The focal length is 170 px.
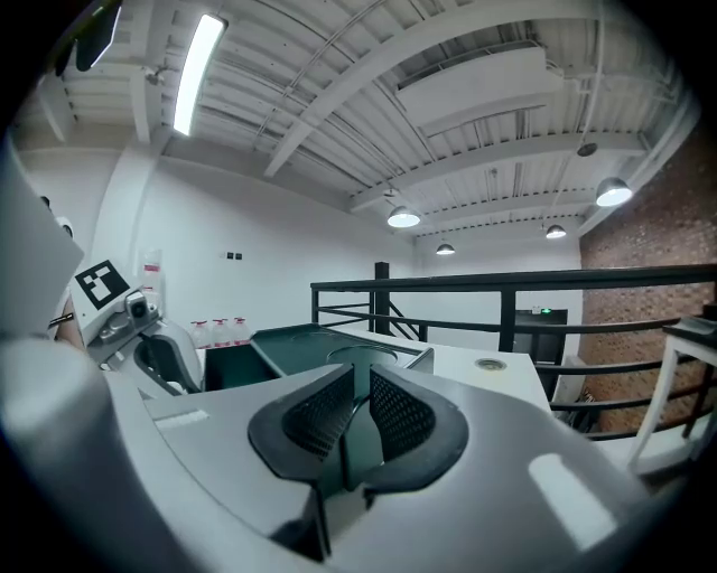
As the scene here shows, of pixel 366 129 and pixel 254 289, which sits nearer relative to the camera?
pixel 366 129

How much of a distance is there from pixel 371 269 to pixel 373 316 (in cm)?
305.0

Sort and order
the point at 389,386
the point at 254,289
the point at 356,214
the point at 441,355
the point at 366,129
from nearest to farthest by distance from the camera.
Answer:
1. the point at 389,386
2. the point at 441,355
3. the point at 366,129
4. the point at 254,289
5. the point at 356,214

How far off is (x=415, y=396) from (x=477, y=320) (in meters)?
4.66

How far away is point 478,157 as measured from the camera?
185.0 cm

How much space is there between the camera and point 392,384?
3.28 inches

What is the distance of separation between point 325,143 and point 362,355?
114.15 inches

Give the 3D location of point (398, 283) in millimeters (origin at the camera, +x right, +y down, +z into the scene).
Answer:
(212, 1, 925)

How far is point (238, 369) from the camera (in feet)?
0.70

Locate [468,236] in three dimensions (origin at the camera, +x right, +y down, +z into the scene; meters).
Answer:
(3.262, -1.406, 4.475)

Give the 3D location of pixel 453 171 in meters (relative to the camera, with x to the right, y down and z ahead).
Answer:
(1.445, -1.738, 2.153)

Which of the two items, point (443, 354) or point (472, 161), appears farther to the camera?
point (472, 161)

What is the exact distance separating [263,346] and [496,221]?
580.7 cm

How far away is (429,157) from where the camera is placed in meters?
2.28

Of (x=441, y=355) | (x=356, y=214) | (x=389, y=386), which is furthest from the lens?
(x=356, y=214)

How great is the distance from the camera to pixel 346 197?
3.54m

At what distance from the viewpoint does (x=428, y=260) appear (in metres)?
5.24

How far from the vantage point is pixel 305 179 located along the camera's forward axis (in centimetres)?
281.0

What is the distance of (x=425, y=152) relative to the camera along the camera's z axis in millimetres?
2189

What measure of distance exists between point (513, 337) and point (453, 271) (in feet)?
15.68

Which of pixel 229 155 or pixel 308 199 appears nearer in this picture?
pixel 229 155

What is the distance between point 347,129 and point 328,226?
1.77 metres

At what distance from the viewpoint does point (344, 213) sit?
3504 mm
